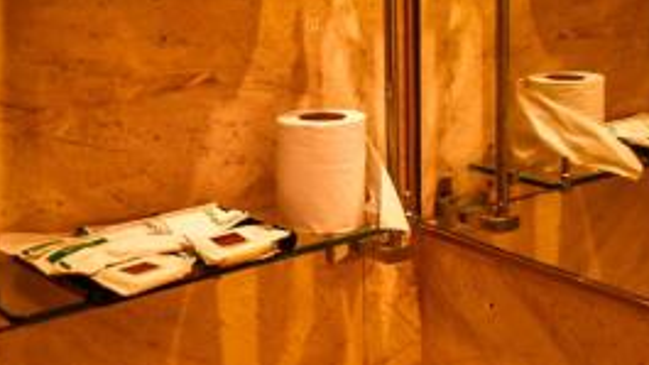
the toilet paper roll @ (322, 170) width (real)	9.7cm
